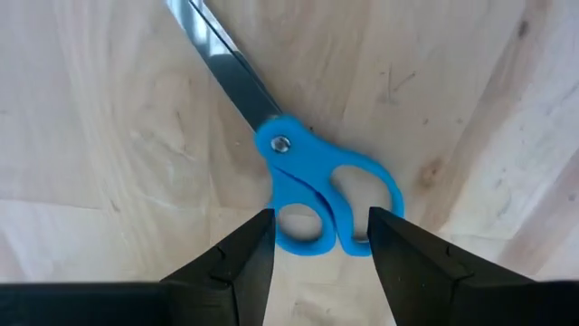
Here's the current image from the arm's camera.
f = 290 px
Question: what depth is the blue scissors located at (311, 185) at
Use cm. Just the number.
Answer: 11.1

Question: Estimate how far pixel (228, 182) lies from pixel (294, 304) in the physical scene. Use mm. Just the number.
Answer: 99

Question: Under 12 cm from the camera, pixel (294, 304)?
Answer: No.

